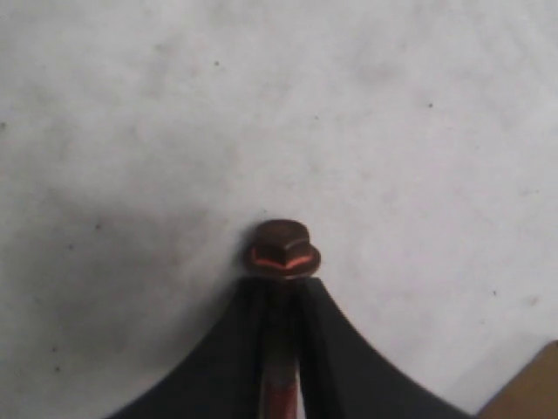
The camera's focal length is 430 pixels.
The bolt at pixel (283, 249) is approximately two centimetres in width.
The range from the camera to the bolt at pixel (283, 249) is eleven centimetres.
